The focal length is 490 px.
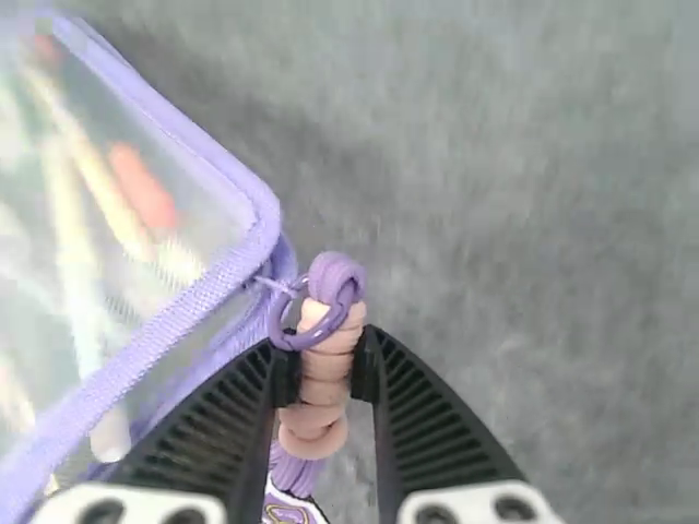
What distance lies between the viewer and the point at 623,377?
0.758ft

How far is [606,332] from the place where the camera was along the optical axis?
23.4 centimetres

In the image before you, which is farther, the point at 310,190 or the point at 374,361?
the point at 310,190

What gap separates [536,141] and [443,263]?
77mm

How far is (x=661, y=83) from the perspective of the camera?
0.248 metres

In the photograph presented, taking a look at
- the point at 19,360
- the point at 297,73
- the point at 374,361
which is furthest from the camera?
the point at 297,73

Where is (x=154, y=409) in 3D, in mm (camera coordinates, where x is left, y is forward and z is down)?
(78, 188, 56)

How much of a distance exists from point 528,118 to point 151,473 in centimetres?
22.9

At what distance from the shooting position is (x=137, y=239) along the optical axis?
206 millimetres

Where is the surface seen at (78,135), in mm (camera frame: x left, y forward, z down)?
(126, 222, -57)

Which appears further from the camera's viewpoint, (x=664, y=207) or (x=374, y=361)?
(x=664, y=207)

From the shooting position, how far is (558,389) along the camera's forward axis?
9.07 inches

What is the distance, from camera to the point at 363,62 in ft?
0.818

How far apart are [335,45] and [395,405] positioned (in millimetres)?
203

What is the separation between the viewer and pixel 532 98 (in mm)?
247

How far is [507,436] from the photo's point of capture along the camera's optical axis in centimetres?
22.8

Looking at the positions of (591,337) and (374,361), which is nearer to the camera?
(374,361)

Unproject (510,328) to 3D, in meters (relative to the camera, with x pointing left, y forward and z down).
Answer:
(-0.071, 0.234, 0.031)

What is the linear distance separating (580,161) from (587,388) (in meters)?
0.110

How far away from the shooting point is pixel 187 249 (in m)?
0.201

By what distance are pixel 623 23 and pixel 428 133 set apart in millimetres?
115

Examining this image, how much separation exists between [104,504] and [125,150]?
0.179 metres

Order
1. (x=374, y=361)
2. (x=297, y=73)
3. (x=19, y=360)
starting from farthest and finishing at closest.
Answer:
(x=297, y=73) > (x=19, y=360) > (x=374, y=361)
